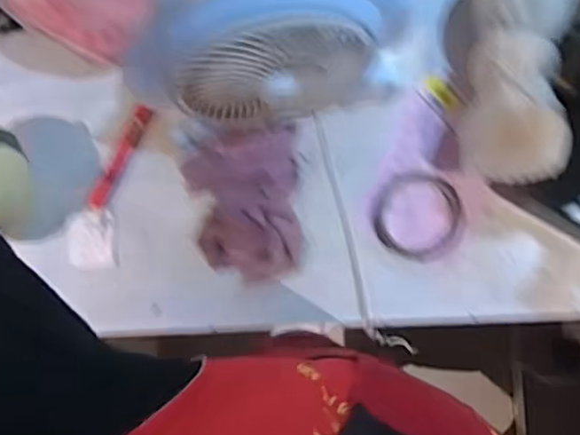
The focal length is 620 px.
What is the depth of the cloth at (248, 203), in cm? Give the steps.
Opposite edges: (248, 131), (249, 280)
True span parallel to the image plane ≈ 15.8 cm
Apparent span = sqrt((249 - 248)^2 + (280 - 131)^2) = 149 px
Distance = focal length * true span / apparent span = 620 * 15.8 / 149 = 65.7 cm
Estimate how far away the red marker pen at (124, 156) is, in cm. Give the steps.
Opposite edges: (146, 107), (93, 209)
True span parallel to the image plane ≈ 12.9 cm
Apparent span = sqrt((146 - 93)^2 + (209 - 107)^2) = 115 px
Distance = focal length * true span / apparent span = 620 * 12.9 / 115 = 69.5 cm
